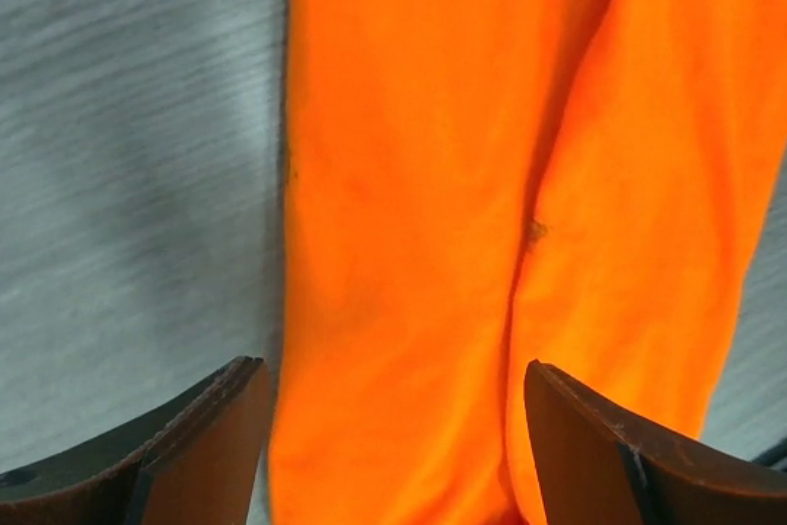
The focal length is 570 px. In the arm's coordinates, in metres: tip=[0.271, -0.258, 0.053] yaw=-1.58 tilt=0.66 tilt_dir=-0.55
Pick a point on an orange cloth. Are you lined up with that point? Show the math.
Orange cloth: at (538, 137)
Spot straight below the gripper: (357, 329)
Error right in the picture ≈ 0.059 m
Error up in the picture ≈ 0.058 m
Picture right, in the arm's axes = (cos(yaw), sin(yaw)) = (cos(-1.58), sin(-1.58)) = (-0.009, -1.000)
Picture up, in the arm's axes = (-sin(yaw), cos(yaw)) = (1.000, -0.009)
Move = error right * picture right + error up * picture up = 0.059 * (-0.009, -1.000) + 0.058 * (1.000, -0.009) = (0.057, -0.060) m
Goal = tip + move = (0.271, -0.258) + (0.057, -0.060) = (0.328, -0.318) m
Length of the move = sqrt(0.057^2 + (-0.060)^2) = 0.083 m
Lined up (within 0.02 m)? 0.083 >= 0.02, so no
